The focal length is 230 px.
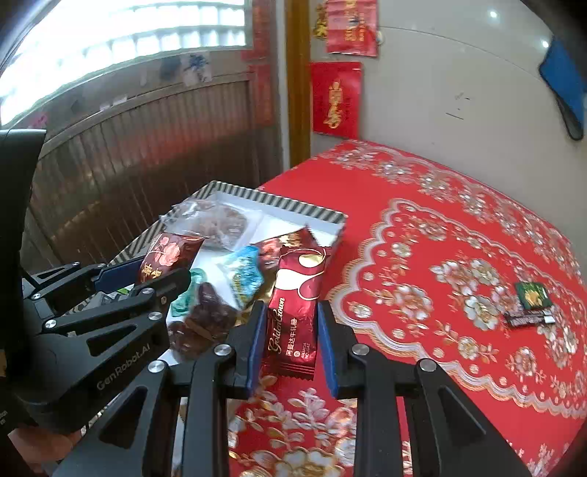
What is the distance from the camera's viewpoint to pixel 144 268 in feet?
0.471

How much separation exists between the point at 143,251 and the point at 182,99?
13.72 inches

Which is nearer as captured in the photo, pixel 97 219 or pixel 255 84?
pixel 97 219

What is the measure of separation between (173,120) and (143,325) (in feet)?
1.558

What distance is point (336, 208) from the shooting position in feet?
1.134

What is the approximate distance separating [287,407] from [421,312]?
16.5cm

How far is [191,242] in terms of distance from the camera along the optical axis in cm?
15.3

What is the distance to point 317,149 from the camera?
2.478 ft

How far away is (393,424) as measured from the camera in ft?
0.133

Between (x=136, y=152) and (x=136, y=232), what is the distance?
176 millimetres

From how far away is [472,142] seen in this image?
1.377ft

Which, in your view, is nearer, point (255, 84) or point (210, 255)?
point (210, 255)

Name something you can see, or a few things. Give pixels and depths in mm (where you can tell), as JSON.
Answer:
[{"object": "green packet", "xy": [534, 295]}, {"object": "dark bar", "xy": [527, 318]}, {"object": "red Golden Crown nougat bar", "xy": [297, 305], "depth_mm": 121}, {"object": "red floral tablecloth", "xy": [440, 228], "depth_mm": 307}]

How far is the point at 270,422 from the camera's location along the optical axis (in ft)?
0.458

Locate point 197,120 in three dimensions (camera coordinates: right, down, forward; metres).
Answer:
(-0.217, -0.296, 0.434)

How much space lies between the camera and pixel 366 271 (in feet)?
0.824

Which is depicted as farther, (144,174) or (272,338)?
(144,174)

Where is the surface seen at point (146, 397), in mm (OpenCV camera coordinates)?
(-43, 45, 46)
